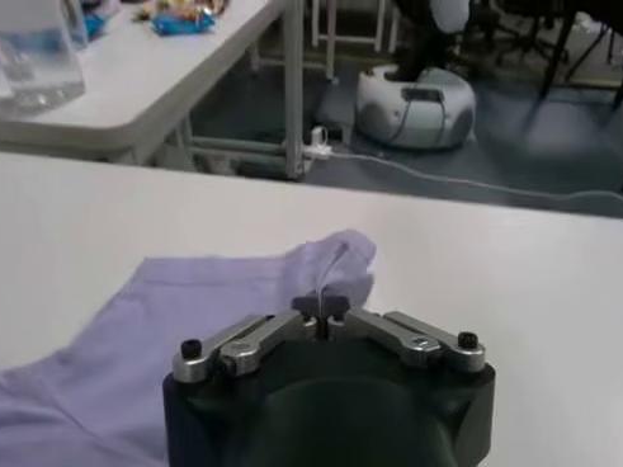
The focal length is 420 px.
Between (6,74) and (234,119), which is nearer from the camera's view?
(6,74)

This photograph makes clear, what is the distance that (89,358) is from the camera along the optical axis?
0.700ft

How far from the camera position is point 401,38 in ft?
10.191

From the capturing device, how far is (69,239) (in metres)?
0.284

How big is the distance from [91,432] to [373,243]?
18.4cm

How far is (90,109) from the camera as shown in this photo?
439 millimetres

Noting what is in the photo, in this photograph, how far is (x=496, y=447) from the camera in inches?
7.05

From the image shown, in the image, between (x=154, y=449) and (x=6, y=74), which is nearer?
(x=154, y=449)

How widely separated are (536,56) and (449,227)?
11.880ft

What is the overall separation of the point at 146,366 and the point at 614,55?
408.8 centimetres

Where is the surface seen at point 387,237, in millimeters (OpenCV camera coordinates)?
(53, 3, 288)

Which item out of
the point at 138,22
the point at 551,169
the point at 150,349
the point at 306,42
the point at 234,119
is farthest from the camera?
the point at 306,42

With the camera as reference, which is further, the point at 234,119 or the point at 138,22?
the point at 234,119

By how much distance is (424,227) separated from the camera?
29.8 cm

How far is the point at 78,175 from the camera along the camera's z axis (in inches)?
13.53

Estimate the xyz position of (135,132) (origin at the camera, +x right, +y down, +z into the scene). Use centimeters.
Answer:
(-17.6, -10.0, 42.8)

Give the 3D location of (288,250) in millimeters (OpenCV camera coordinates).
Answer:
(-15, 11, 276)

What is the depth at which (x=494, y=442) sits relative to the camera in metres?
0.181

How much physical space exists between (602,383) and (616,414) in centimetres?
1.6

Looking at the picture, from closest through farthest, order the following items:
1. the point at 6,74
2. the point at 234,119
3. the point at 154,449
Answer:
the point at 154,449 < the point at 6,74 < the point at 234,119

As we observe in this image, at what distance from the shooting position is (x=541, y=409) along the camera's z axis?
0.192m

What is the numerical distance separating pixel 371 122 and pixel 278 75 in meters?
1.035

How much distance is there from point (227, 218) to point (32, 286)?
0.403 feet
